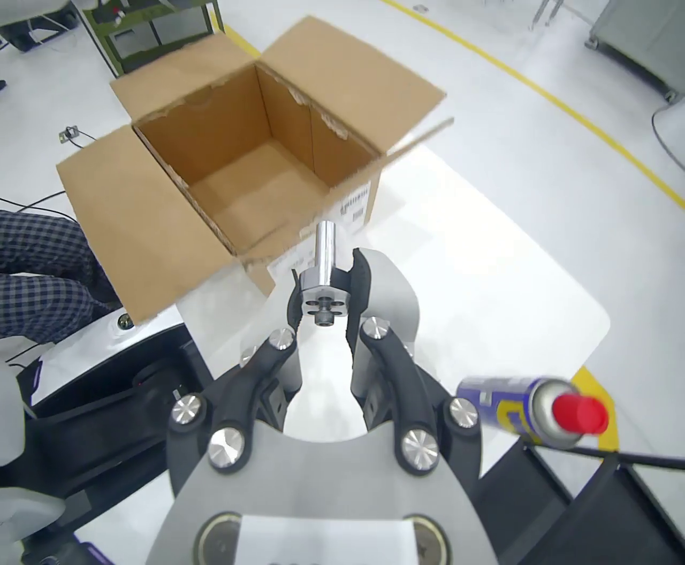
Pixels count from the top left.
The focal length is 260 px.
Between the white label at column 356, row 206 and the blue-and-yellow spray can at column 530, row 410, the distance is 32.7 cm.
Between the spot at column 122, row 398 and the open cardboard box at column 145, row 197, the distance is 61.1 cm.
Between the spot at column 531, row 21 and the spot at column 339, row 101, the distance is 323.9 cm.
